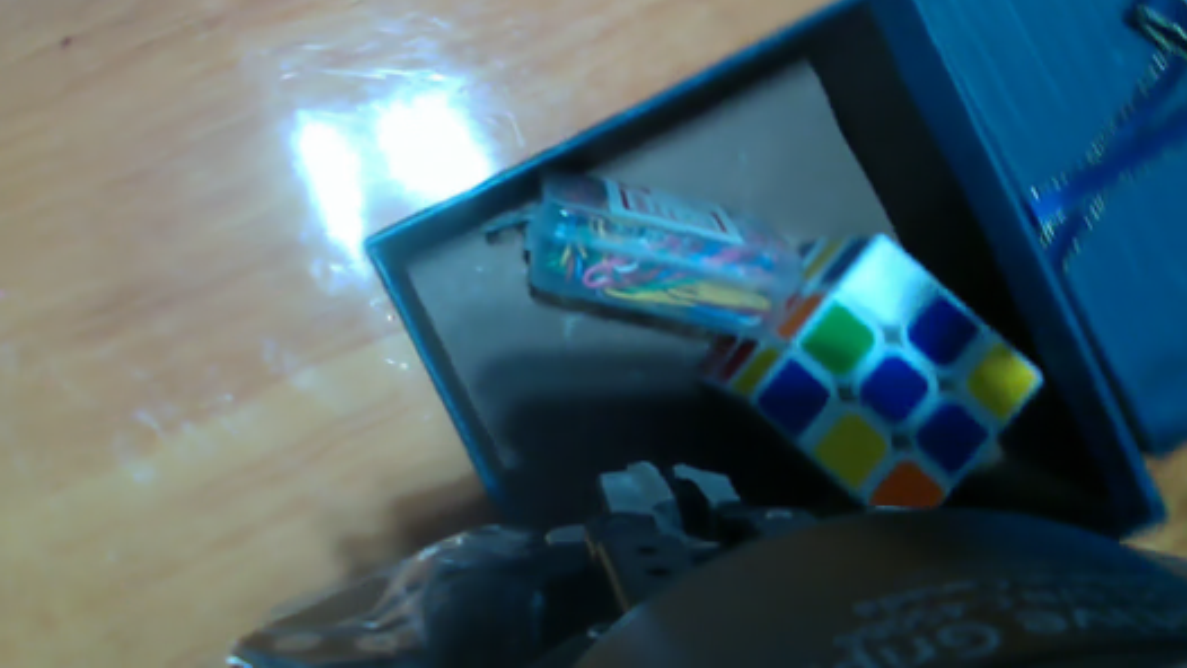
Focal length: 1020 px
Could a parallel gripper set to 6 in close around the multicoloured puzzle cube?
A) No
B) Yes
B) Yes
